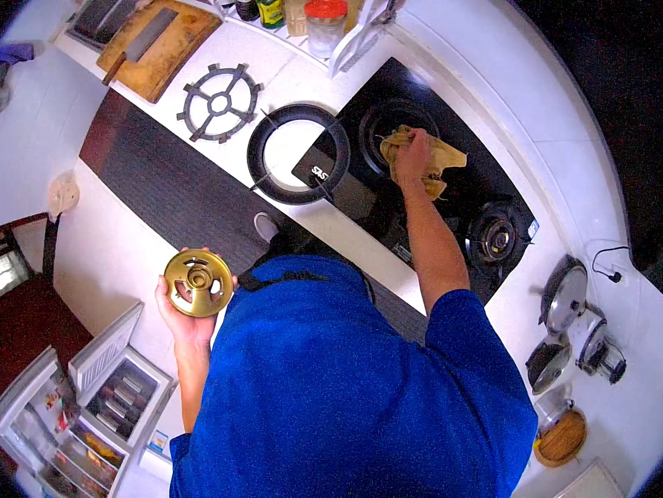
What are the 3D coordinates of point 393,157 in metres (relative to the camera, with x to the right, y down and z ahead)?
(0.148, -0.220, 0.572)

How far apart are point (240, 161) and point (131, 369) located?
6.324ft

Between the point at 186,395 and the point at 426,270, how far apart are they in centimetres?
47.3

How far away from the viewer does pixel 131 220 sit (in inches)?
51.00

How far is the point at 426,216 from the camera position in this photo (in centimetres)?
46.3

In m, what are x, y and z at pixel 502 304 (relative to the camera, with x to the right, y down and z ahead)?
(0.660, 0.213, 0.808)

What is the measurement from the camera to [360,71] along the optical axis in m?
0.541

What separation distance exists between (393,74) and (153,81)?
67.1 cm

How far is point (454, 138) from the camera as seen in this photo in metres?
0.613

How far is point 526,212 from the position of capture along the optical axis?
26.17 inches

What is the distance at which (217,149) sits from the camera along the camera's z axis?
573 millimetres

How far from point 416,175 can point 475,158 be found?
286 mm

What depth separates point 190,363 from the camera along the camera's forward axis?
349 millimetres

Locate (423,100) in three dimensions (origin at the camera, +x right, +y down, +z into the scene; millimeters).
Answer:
(249, -403, 573)

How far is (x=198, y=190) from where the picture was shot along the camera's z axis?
1.279 metres

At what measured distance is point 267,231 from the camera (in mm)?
1387
